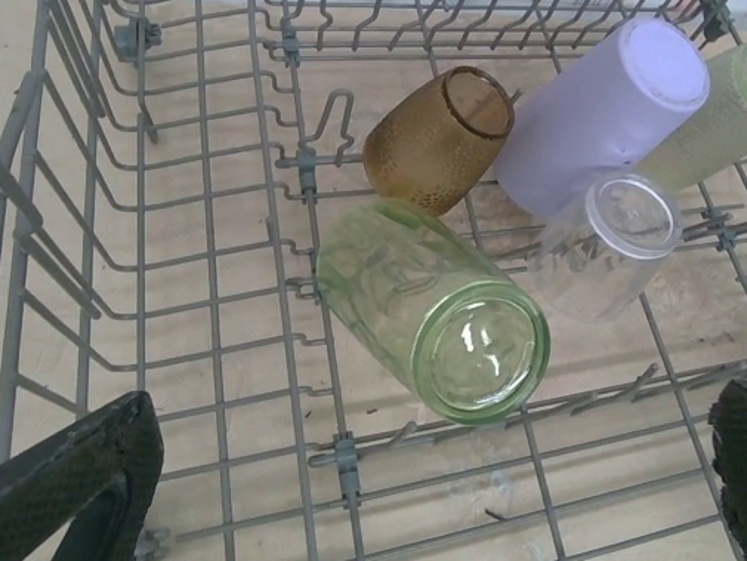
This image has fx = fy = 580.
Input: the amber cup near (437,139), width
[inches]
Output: Roughly 2.5 inches.
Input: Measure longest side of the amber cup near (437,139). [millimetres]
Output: Roughly 96 millimetres.
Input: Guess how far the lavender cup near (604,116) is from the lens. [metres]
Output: Roughly 0.317 metres.
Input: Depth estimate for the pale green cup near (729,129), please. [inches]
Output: Roughly 14.1 inches.
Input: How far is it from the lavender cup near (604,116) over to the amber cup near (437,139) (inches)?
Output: Roughly 3.7 inches.
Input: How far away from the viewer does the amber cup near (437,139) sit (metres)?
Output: Roughly 0.324 metres.
